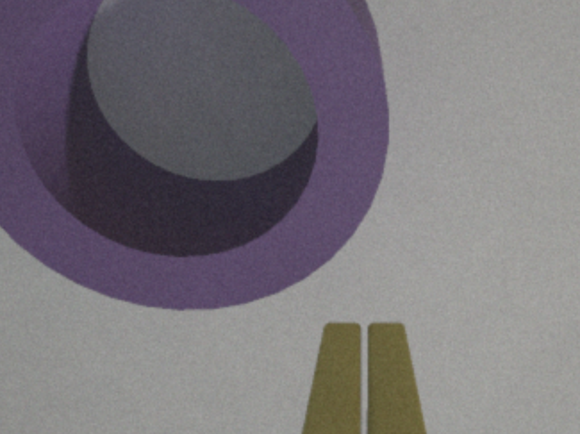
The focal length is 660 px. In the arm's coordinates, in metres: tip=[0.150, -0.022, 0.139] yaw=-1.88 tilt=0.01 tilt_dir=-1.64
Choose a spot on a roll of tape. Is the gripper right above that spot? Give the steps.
Roll of tape: at (81, 165)
Going straight down, the gripper lands at: (359, 134)
Error right in the picture ~ -0.081 m
Error up in the picture ~ -0.018 m
Picture right, in the arm's axes = (cos(yaw), sin(yaw)) = (cos(-1.88), sin(-1.88)) = (-0.304, -0.953)
Picture up, in the arm's axes = (-sin(yaw), cos(yaw)) = (0.953, -0.304)
Move = error right * picture right + error up * picture up = -0.081 * (-0.304, -0.953) + (-0.018) * (0.953, -0.304) = (0.007, 0.083) m
Goal = tip + move = (0.150, -0.022) + (0.007, 0.083) = (0.157, 0.061) m
Distance to move = sqrt(0.007**2 + 0.083**2) = 0.083 m
Lined up (within 0.02 m)? 0.083 >= 0.02, so no
